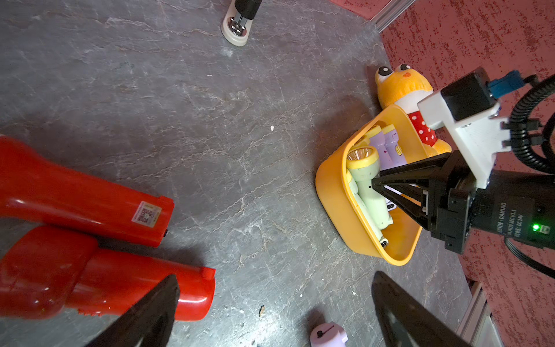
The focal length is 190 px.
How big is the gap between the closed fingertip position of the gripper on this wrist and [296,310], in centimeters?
16.5

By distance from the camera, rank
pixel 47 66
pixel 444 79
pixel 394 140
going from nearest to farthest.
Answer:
pixel 47 66
pixel 394 140
pixel 444 79

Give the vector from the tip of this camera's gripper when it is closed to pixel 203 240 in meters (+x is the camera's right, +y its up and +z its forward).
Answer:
(-0.071, -0.012, 0.096)

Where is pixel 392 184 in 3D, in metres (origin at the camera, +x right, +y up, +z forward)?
(0.145, -0.014, 0.241)

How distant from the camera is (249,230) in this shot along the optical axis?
0.22 meters

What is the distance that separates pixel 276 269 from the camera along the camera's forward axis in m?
0.22

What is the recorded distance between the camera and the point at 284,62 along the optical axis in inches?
12.43

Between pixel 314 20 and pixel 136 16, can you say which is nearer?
pixel 136 16

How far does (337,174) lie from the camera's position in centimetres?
23.5

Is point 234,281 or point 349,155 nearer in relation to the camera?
point 234,281

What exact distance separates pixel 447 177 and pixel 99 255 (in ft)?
0.96

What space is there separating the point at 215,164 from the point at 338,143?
0.22 metres

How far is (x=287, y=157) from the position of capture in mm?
272

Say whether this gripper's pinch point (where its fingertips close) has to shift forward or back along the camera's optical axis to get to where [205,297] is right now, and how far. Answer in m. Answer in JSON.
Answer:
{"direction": "forward", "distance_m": 0.057}

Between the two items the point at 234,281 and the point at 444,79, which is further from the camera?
the point at 444,79

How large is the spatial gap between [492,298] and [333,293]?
548mm

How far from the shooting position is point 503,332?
0.48 meters

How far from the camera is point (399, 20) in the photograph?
1.844 ft

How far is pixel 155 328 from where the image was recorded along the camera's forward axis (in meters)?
0.08

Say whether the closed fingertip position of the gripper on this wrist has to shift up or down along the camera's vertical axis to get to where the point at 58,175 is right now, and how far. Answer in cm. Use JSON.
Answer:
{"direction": "up", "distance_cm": 4.8}

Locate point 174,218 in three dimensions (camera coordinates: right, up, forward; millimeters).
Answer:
(-95, -41, 183)

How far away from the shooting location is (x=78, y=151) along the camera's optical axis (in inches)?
6.26

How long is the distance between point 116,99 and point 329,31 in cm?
41.3

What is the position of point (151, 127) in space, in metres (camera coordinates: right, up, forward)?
(-0.122, 0.041, 0.191)

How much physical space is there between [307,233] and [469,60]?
22.31 inches

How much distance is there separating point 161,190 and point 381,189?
10.17 inches

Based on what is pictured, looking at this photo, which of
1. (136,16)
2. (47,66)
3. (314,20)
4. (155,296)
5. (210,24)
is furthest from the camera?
(314,20)
